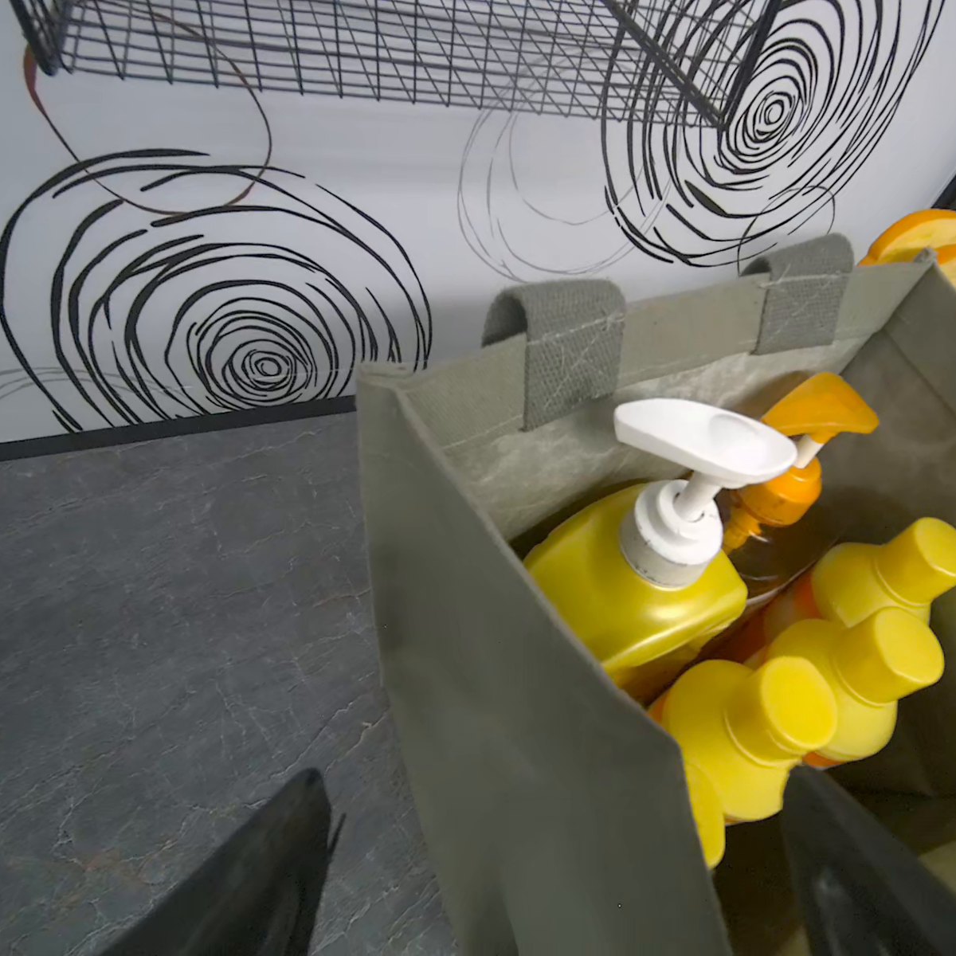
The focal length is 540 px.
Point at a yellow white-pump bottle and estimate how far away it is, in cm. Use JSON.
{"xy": [632, 569], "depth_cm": 20.7}
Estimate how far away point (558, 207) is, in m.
0.48
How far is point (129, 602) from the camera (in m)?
0.37
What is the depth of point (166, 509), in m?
0.41
